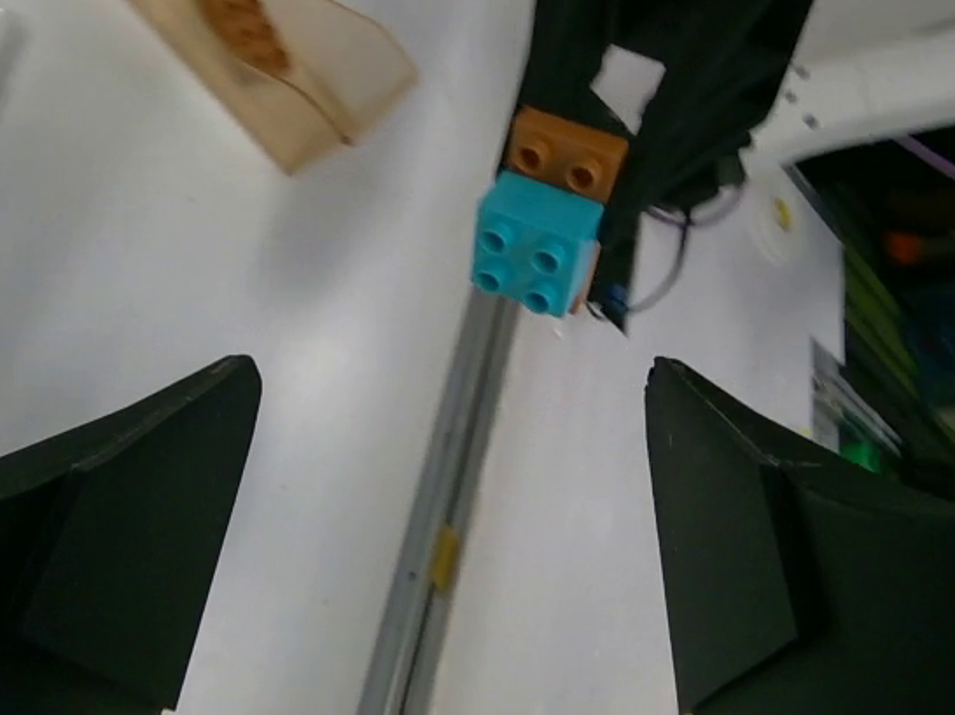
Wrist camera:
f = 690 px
Operator: What displacement of the orange-brown lego at (562,154), in camera-frame left/right, up/down and forward/back, would make it coincide with the teal lego at (536,229)?
(a) left by 0.3 inches, then up by 0.9 inches, then back by 0.2 inches
(b) left by 0.3 inches, then down by 0.9 inches, then back by 0.2 inches
Robot: (b)
Operator: width of the orange-brown lego at (562,154) more than 1.2 inches?
(a) Yes
(b) No
Robot: (b)
